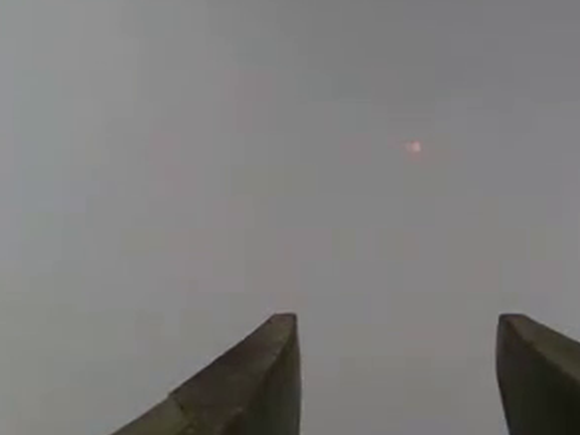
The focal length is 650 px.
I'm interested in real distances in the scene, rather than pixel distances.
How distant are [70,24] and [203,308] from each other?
0.289ft

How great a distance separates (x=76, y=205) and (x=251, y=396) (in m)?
0.101

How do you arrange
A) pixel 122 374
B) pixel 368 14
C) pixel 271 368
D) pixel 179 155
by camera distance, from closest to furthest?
pixel 271 368 → pixel 122 374 → pixel 179 155 → pixel 368 14

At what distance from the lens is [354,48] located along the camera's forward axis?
0.182 metres

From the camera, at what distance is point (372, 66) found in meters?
0.180

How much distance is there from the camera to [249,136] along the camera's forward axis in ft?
0.555

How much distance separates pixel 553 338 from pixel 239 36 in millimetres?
125

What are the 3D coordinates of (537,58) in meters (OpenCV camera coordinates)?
(0.072, -0.046, 0.184)

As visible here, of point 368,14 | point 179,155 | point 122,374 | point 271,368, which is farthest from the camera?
point 368,14

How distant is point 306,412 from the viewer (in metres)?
0.142

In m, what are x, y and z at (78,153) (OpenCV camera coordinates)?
(-0.052, -0.016, 0.165)

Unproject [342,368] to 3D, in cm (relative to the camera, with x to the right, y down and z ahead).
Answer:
(1.2, 3.5, 14.6)

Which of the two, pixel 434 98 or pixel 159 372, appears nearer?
pixel 159 372

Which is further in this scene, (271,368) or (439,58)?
(439,58)

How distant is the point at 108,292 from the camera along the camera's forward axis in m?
0.151

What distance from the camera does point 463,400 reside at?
0.473 ft

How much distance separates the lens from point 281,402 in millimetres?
82

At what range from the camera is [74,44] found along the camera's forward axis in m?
0.178

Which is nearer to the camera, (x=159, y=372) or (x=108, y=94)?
(x=159, y=372)

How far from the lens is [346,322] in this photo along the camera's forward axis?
0.150 m

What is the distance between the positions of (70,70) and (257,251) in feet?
0.230

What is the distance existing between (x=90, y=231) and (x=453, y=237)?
8.9cm
